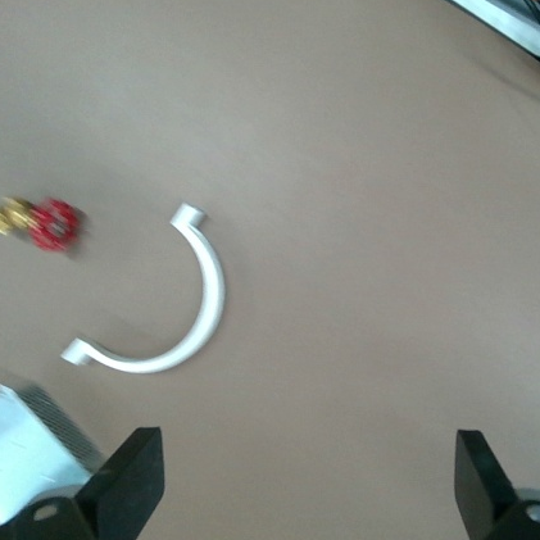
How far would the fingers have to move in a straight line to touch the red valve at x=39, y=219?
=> 0.422 meters
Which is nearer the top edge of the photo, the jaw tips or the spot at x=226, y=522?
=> the jaw tips
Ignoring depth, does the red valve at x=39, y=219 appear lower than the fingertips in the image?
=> no
